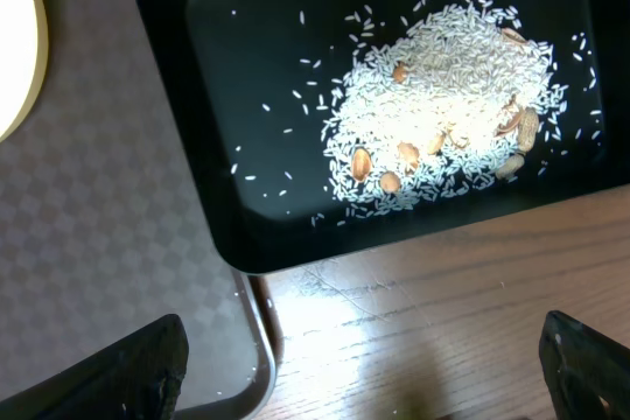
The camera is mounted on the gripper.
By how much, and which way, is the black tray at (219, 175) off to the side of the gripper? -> left 0.088 meters
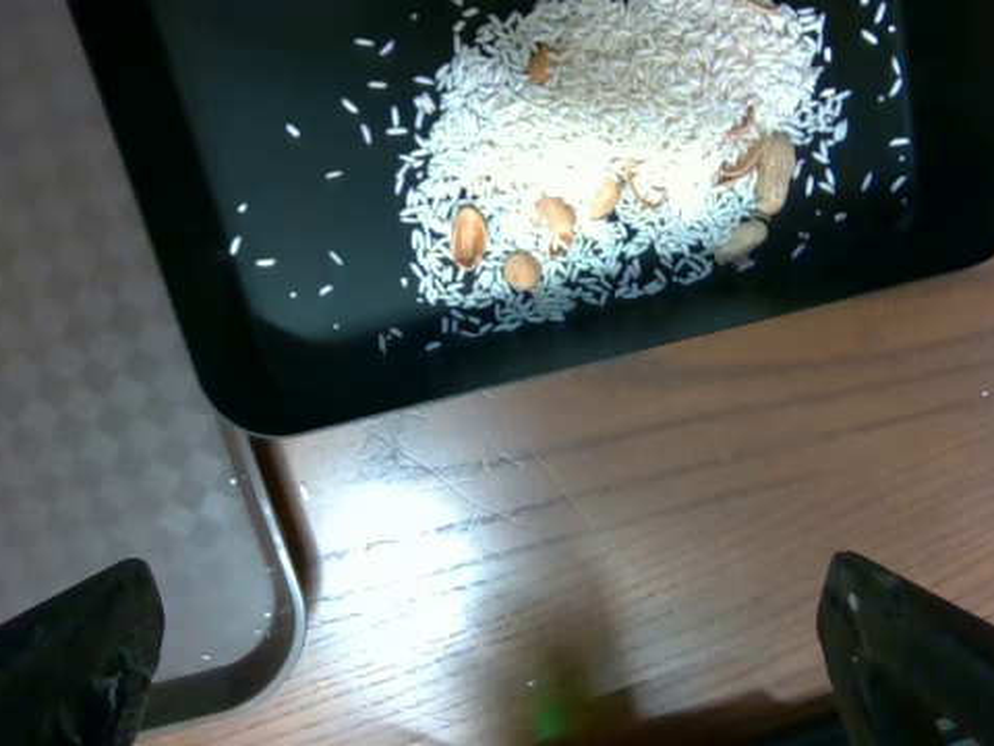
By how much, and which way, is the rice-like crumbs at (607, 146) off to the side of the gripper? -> right 0.045 meters
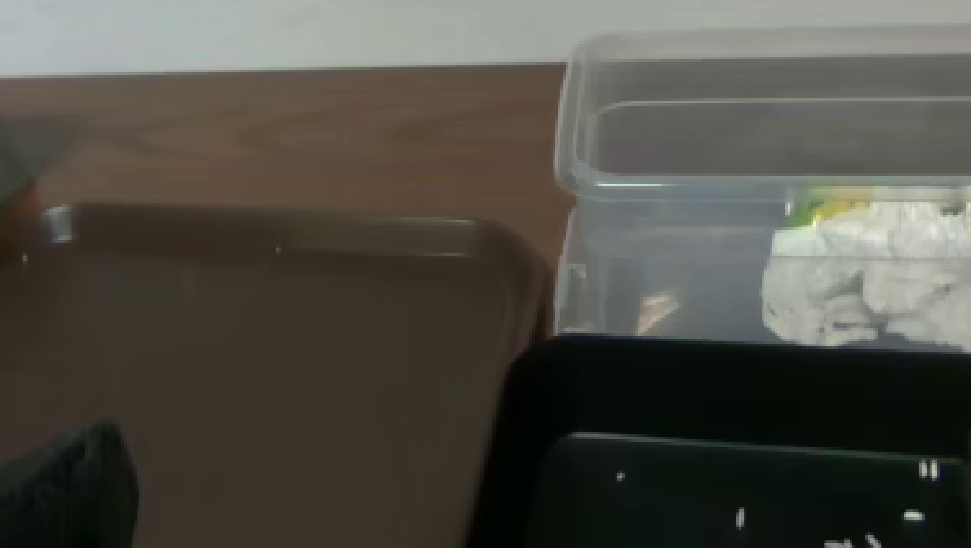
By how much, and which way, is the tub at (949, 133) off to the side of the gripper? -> right 0.188 meters
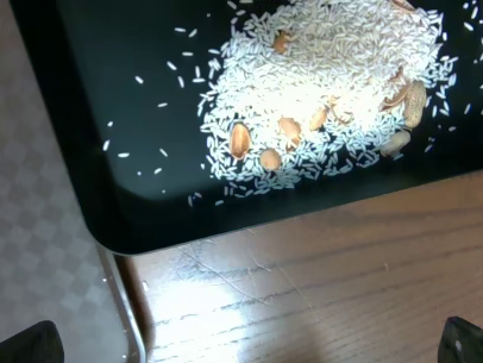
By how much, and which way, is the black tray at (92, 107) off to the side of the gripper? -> left 0.094 meters
